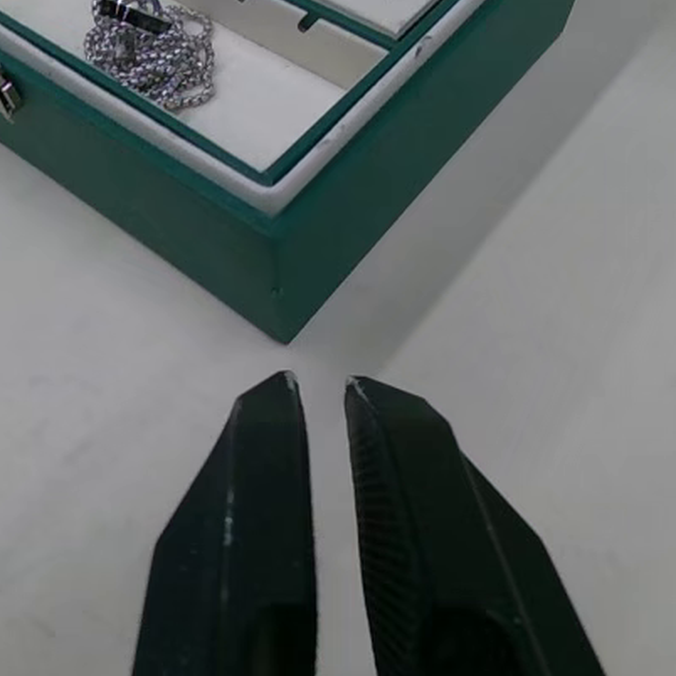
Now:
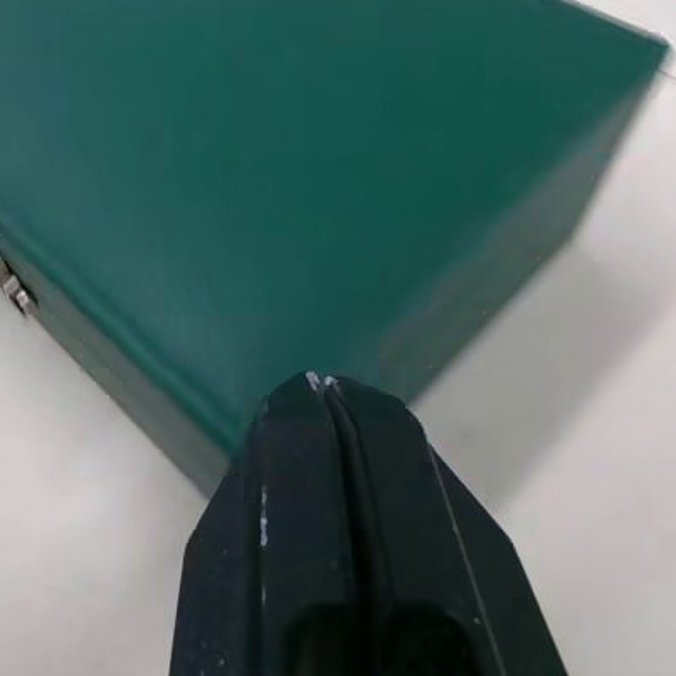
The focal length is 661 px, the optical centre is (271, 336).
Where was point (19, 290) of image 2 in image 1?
[8, 84]
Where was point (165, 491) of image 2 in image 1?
[187, 282]
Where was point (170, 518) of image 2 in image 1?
[197, 305]
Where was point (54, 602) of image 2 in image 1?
[91, 398]
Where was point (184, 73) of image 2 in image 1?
out of view
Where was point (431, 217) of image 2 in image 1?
out of view
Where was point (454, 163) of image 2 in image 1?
out of view
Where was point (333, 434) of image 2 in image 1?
on the gripper
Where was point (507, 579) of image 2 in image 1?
on the gripper
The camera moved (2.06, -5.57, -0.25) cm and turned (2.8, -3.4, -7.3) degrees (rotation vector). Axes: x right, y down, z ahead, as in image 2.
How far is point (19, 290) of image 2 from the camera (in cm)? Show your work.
In image 1: (8, 84)
Lens distortion: small
Without the rotation = (8, 84) rotated by (-2.8, 3.4, 7.3) degrees = (87, 97)
Parallax in y = 97 − 290 = -193 px
Pixels from centre = 97 − 336 = -239 px
Depth = (focal length × move down − pixels from centre × move ahead) / parallax = (661 × (-5.57) − (-239) × (-0.25)) / (-193) = (-3681.77 − 59.75) / (-193) = -3741.52 / (-193) = 19.4 cm
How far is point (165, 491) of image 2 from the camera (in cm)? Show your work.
In image 1: (187, 282)
Lens distortion: small
Without the rotation = (187, 282) rotated by (-2.8, 3.4, 7.3) degrees = (232, 307)
Parallax in y = 307 − 491 = -184 px
Pixels from centre = 307 − 336 = -29 px
Depth = (focal length × move down − pixels from centre × move ahead) / parallax = (661 × (-5.57) − (-29) × (-0.25)) / (-184) = (-3681.77 − 7.25) / (-184) = -3689.02 / (-184) = 20.0 cm
